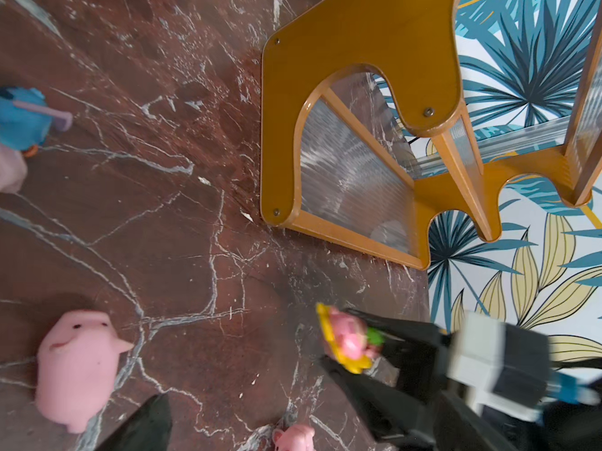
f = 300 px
Is the large pink piglet at 74,367 located on the left relative to the gripper in this image?
=> yes
Is the gripper going to be short of the small piglet at 294,450 even after moving 20 centimeters in the direction it points?
=> no
How far must the jaws travel forward to reach the level of the large pink piglet at 74,367, in cm? Roughly is fine.
=> 3 centimeters.
Across and up/down, how far is the small piglet at 294,450 from where the TCP is pointing, in cm? Roughly is fine.
=> Correction is 1 centimeter to the left and 17 centimeters down.
